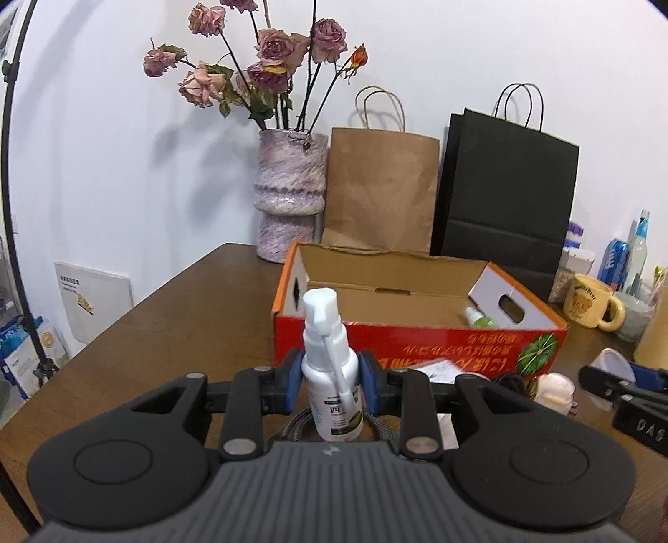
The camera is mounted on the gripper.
1. Which has the lower depth value, point (156, 57) or point (409, 403)? Reply in plain English.
Comparing point (156, 57) with point (409, 403), the nearer to the camera is point (409, 403).
2. Point (426, 35) or point (214, 201), farther from camera? Reply in plain English.
As for point (426, 35) and point (214, 201), the farther away is point (214, 201).
3. How far is point (590, 223) from where the picture was taken? No need to be exact. Reply in plain English.
Relative to the camera, point (590, 223) sits at a depth of 556 mm.
4. camera to point (241, 388) distance pls
No need to be exact. Reply in plain English.
Judging by eye, point (241, 388) is 88 mm from the camera.
5. distance camera point (488, 33)
No need to be exact. Reply in plain English.
Point (488, 33) is at a depth of 441 mm.
6. Please give distance of point (426, 35) from point (214, 201). No need to be exact. Reply in plain English.
The distance from point (426, 35) to point (214, 201) is 592 mm.
